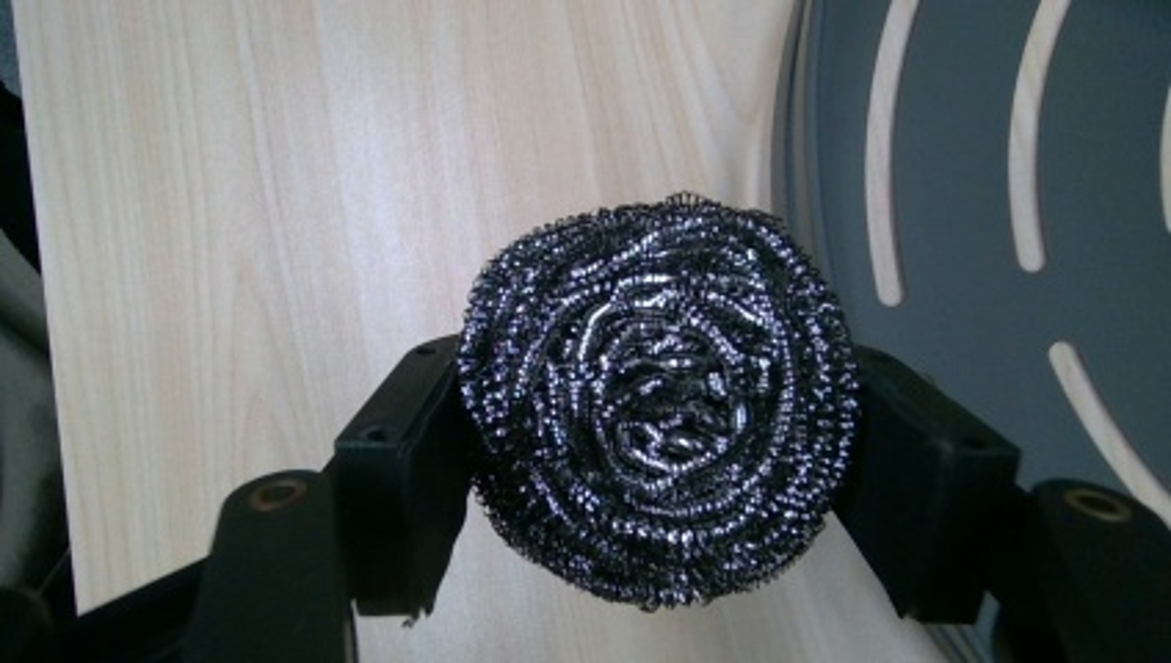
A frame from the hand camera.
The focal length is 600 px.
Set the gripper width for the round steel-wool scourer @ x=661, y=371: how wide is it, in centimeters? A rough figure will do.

Something like 4 centimeters.

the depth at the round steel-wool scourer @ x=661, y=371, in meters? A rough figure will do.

Its depth is about 0.06 meters.

